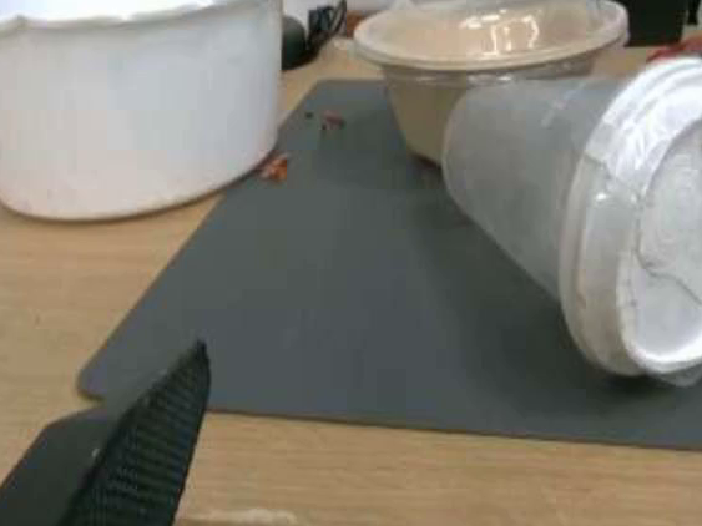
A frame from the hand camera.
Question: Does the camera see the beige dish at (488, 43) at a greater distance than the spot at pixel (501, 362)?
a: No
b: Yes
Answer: b

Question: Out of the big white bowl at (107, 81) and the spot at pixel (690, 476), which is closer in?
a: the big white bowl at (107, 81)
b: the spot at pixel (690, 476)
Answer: b

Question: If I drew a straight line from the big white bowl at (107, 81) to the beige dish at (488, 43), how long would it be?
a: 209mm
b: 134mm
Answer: a

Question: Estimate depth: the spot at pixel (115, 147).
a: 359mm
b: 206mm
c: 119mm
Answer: a

